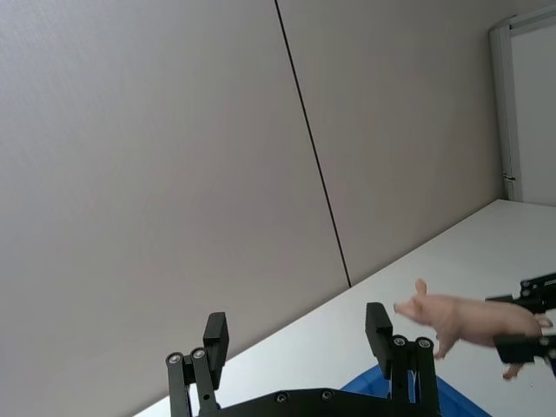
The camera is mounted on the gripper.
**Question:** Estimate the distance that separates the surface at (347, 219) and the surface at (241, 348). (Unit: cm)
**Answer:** 26.8

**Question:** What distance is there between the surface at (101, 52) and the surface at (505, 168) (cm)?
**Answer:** 77.0

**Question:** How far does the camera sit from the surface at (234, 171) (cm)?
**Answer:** 47.9

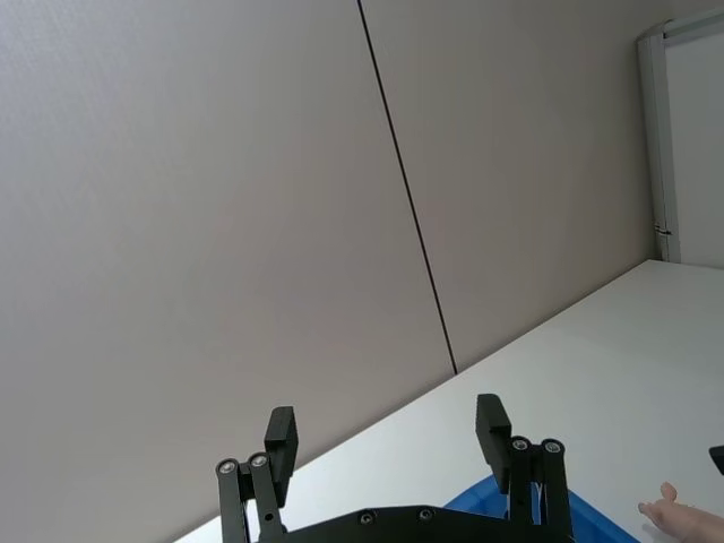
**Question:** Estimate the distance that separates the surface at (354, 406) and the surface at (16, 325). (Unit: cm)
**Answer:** 34.8

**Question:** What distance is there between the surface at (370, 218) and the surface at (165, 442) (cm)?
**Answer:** 31.7

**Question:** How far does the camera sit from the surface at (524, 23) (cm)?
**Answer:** 57.5

